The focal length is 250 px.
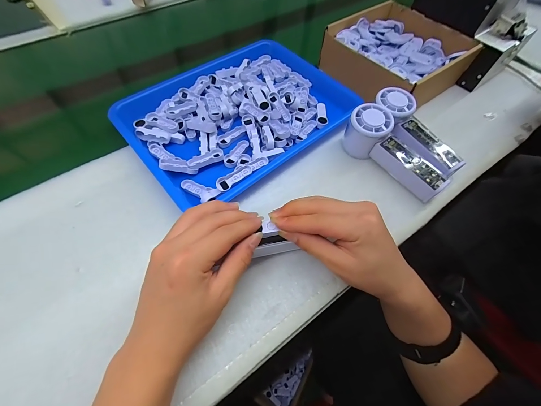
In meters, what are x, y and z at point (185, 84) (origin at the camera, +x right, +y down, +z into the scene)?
(-0.147, -0.203, 0.429)

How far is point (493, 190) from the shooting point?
17.33 inches

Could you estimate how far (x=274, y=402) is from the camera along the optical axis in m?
0.703

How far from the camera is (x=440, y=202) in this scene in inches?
13.54

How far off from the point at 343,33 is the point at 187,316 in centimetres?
51.5

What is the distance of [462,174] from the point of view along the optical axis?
1.194 ft

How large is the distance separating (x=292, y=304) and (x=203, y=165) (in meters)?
0.214

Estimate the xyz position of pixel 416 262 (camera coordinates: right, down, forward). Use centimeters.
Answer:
(33.2, 13.6, 56.9)

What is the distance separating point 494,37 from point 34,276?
75.2 cm

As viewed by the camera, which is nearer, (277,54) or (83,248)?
(83,248)

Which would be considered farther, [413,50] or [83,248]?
[413,50]

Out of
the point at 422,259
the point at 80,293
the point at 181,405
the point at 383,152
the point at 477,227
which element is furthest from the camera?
the point at 422,259

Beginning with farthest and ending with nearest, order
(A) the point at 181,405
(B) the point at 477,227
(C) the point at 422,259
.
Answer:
(C) the point at 422,259, (B) the point at 477,227, (A) the point at 181,405

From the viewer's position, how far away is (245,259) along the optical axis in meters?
0.230

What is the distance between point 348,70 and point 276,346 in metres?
0.446

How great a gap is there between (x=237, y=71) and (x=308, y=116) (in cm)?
16.3

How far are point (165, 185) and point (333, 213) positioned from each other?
0.213 meters

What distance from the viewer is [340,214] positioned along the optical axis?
23.0cm

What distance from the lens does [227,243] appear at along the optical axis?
0.711 feet

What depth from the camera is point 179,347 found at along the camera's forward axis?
0.609 ft

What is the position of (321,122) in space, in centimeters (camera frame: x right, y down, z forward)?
(8.3, -13.0, 40.2)

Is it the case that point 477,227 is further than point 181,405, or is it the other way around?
point 477,227

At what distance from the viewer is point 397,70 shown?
40.7 centimetres
